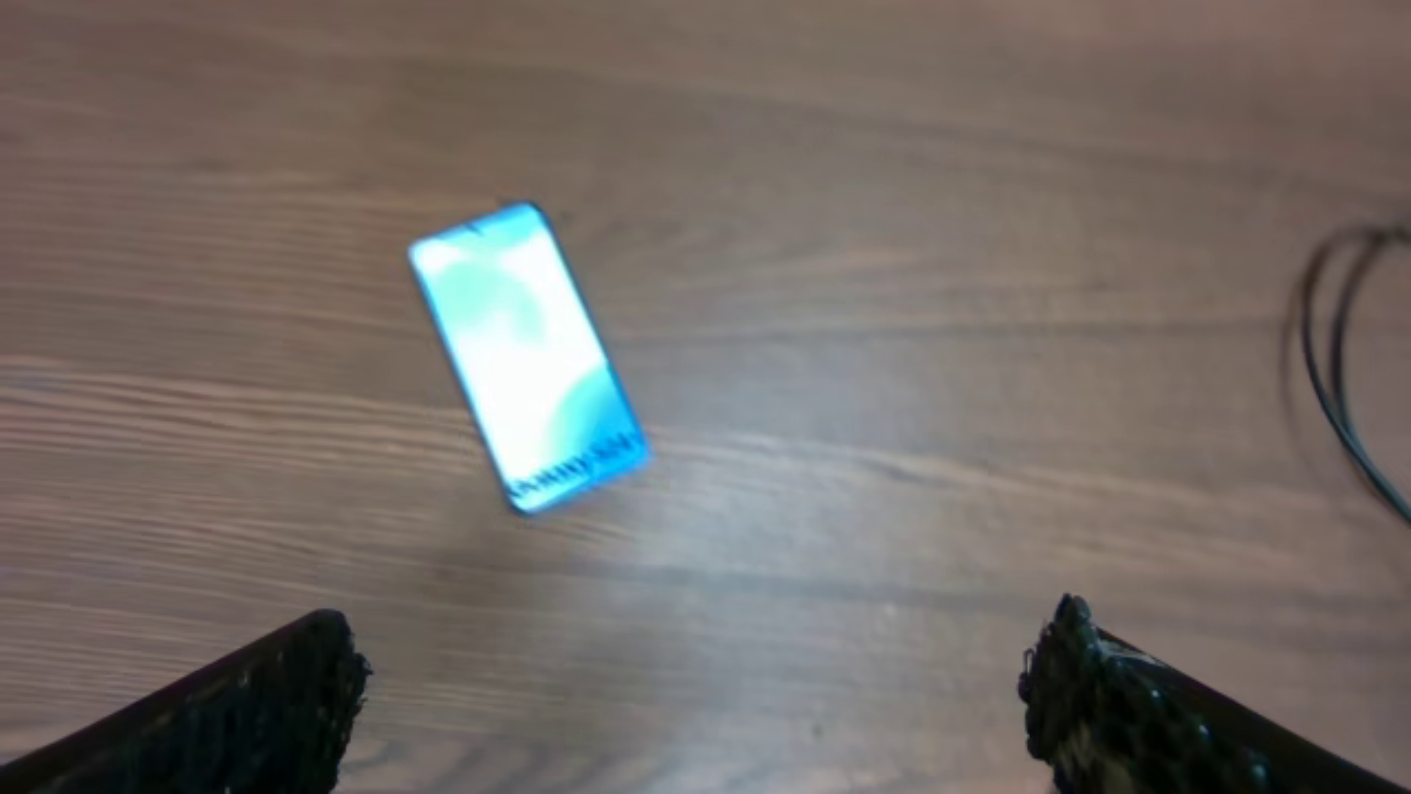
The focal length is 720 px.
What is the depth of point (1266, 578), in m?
0.407
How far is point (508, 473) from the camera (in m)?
0.360
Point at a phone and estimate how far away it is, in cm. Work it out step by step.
Location: (565, 440)
Endpoints: (473, 220), (585, 489)
Apparent size = √((585 - 473)² + (489 - 220)²) = 291 px
Real size ≈ 15.7 cm
Depth = focal length · real size / apparent size = 720 · 15.7 / 291 = 38.8 cm
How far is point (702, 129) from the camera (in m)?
0.424
